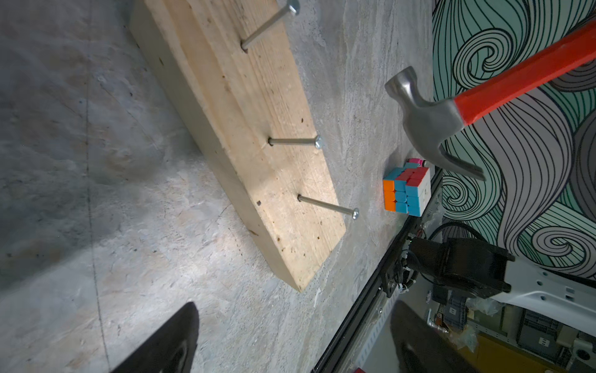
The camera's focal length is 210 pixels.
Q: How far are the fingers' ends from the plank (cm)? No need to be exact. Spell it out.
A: eleven centimetres
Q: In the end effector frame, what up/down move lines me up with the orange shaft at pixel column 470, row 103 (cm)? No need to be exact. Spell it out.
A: up by seven centimetres
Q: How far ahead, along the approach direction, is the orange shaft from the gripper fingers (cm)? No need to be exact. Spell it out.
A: nine centimetres
